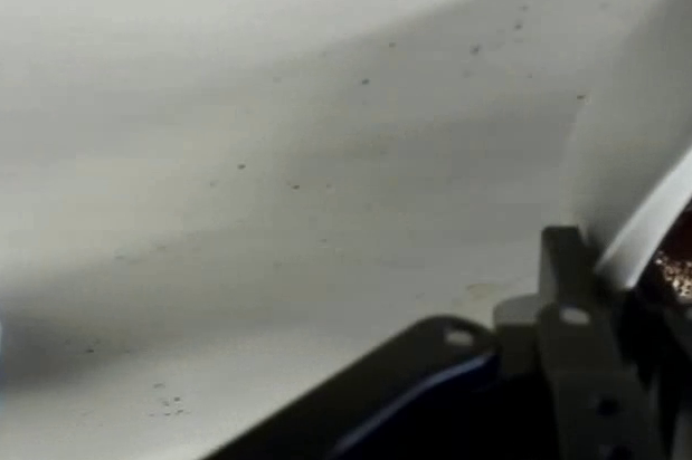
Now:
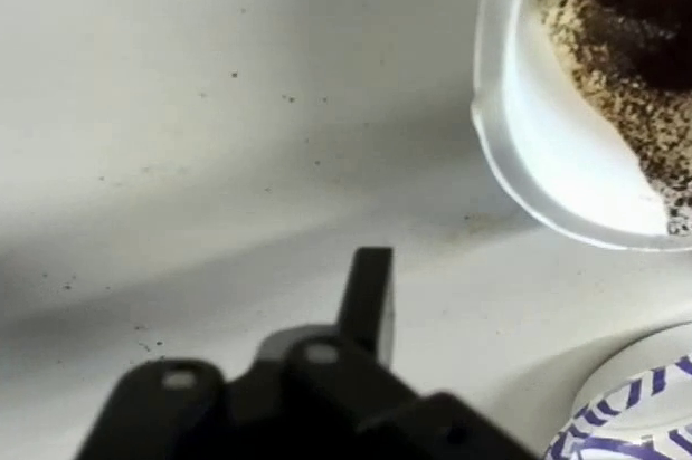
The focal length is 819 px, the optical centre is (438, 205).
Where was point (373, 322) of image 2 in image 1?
on the gripper
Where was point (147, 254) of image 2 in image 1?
[163, 322]
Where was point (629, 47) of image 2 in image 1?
hidden
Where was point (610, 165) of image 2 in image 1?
hidden
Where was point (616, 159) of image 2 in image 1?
hidden
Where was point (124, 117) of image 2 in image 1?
[139, 207]
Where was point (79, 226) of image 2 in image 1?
[100, 299]
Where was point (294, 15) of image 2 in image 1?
[297, 117]
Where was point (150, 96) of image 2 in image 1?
[163, 189]
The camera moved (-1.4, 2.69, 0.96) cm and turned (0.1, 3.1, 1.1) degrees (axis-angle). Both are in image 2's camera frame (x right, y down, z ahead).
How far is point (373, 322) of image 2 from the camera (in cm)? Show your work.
Match in image 1: it moves with the camera, so can't triangulate
Estimated depth: about 12.9 cm
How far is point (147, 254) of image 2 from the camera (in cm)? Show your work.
Match in image 1: (163, 322)
Lens distortion: small
Corrected for the turn = (163, 322) rotated by (-0.1, -3.1, -1.1) degrees = (115, 332)
Disparity in y = 332 - 254 = 78 px
Pixels from centre = 332 - 205 = 127 px
Depth = (focal length * move down - pixels from centre * move ahead) / disparity = (819 * 2.69 - 127 * 0.96) / 78 = (2203.11 - 121.92) / 78 = 2081.19 / 78 = 26.7 cm
